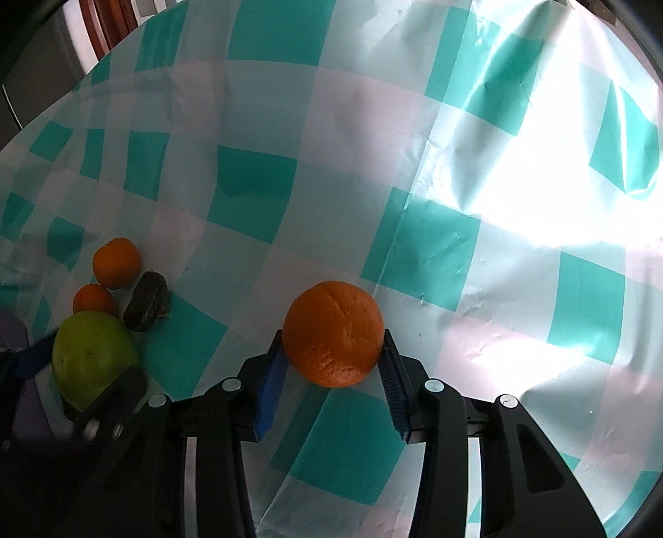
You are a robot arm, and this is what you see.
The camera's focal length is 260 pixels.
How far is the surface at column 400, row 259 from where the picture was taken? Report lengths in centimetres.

13.6

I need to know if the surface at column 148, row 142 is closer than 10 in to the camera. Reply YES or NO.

YES

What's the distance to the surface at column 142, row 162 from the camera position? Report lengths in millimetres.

157

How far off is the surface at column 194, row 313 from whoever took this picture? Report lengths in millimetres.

136

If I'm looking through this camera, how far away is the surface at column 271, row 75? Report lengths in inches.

4.3

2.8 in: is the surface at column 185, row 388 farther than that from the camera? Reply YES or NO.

YES

